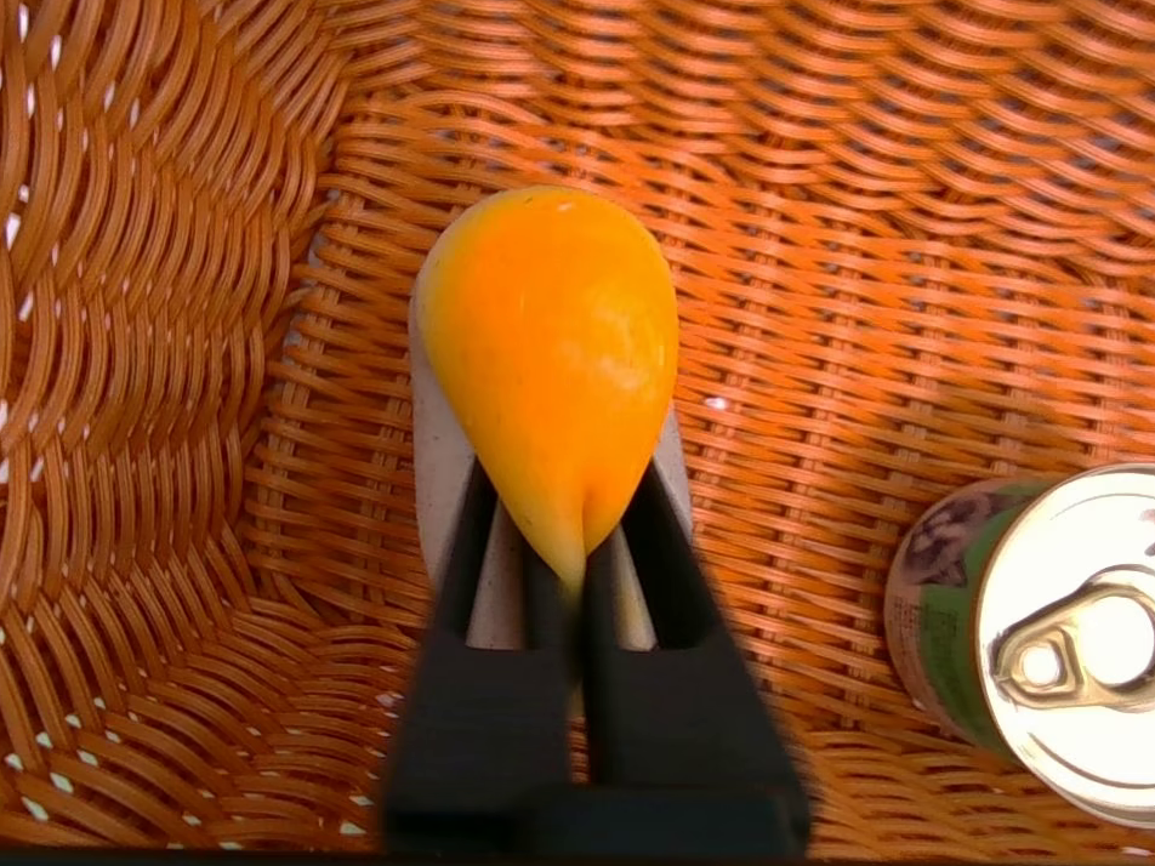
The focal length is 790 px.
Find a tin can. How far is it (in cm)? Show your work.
Pixel: (1064, 592)
Opposite edges: (1067, 478), (1067, 798)
Size in pixels = 798 - 478 = 320 px
Physical size ≈ 5.8 cm
Depth = focal length · physical size / size in pixels = 790 · 5.8 / 320 = 14.3 cm
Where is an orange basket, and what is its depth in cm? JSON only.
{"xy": [83, 604], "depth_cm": 12.4}
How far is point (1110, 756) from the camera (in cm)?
14.3
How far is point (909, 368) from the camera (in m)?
0.18
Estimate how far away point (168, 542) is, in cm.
14.6
